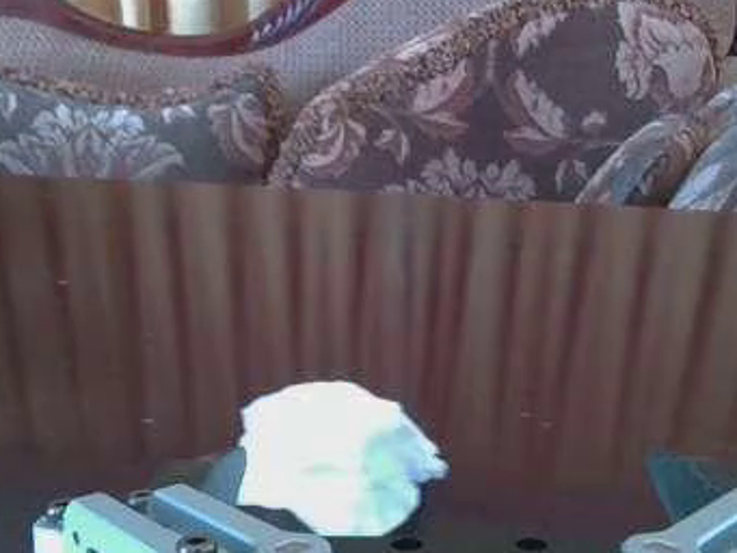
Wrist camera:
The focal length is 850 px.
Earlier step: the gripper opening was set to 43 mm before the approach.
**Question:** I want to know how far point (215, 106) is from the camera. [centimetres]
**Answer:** 147.1 centimeters.

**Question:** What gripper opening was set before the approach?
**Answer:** The gripper opening was set to 43 mm.

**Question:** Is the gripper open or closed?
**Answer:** It is open.

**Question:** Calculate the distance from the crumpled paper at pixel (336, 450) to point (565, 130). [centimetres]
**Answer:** 120.6 centimeters.

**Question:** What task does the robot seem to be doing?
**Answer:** Probably picking up a crumpled white object

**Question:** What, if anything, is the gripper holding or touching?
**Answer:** The gripper doesn't appear to be gripping anything, though a crumpled white object sits between its jaws, close to the left one.

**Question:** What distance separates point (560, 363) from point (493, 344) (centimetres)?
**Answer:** 2.9 centimeters.

